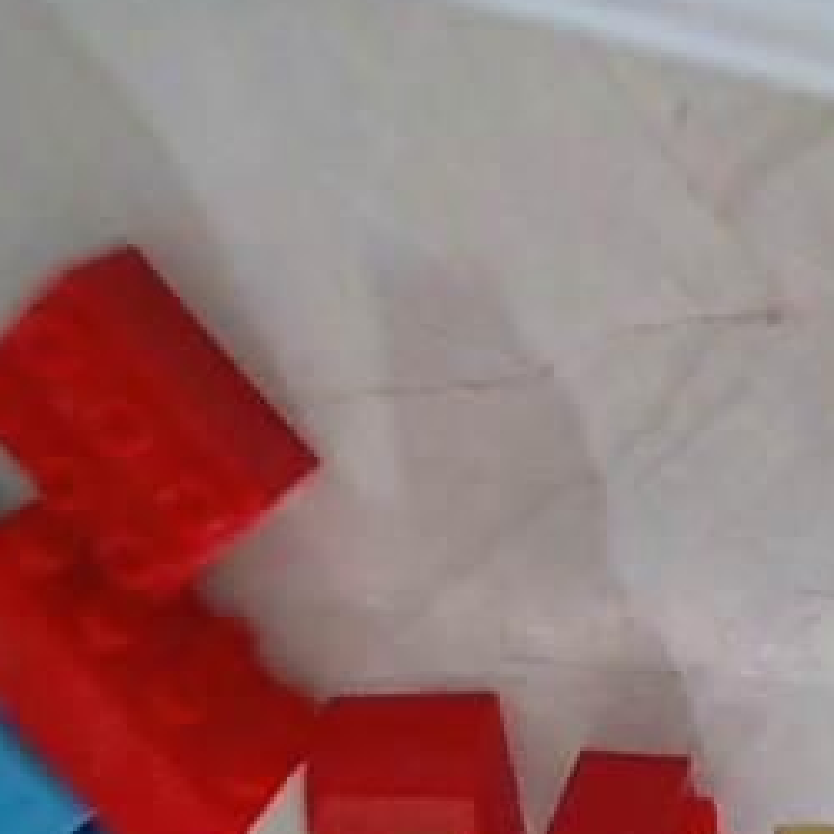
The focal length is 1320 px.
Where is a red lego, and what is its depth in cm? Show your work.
Pixel: (108, 388)
Endpoints: (31, 306), (231, 539)
Size in the image = sqrt((231 - 31)**2 + (539 - 306)**2) = 307 px
Physical size ~ 4.6 cm
Distance from the camera = focal length * physical size / size in the image = 1320 * 4.6 / 307 = 19.8 cm
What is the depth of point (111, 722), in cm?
20.4
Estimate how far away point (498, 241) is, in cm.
19.7
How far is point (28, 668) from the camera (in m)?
0.205
